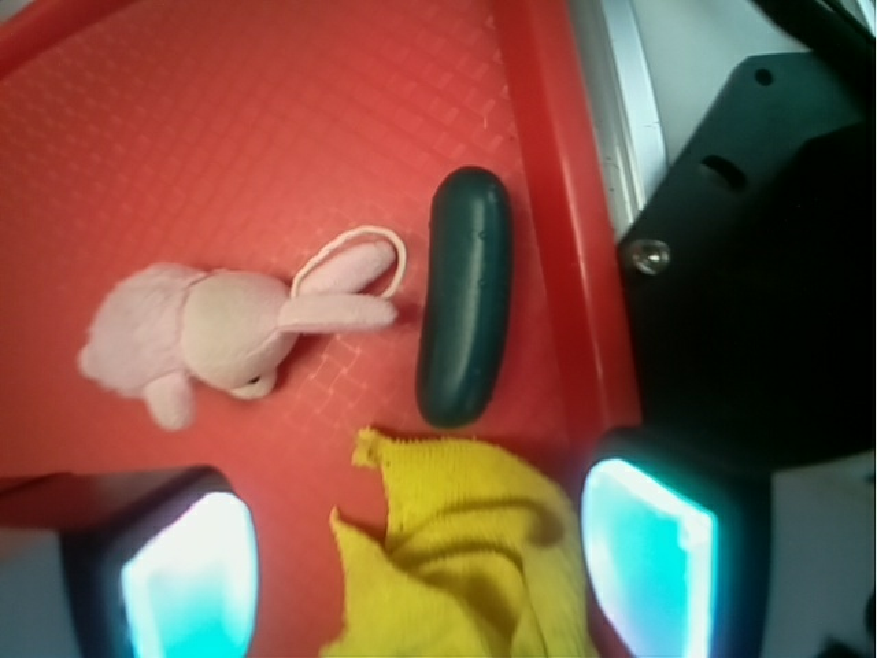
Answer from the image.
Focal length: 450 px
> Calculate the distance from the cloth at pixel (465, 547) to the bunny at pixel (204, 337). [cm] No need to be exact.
The distance is about 10cm.
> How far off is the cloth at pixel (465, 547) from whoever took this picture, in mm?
It's roughly 133mm from the lens.
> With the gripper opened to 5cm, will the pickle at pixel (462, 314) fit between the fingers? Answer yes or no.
Yes
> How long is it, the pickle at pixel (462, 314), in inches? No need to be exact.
Around 3in long.
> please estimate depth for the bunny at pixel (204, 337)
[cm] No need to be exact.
Roughly 12cm from the viewpoint.
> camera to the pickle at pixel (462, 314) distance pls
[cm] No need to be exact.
The depth is 12cm.
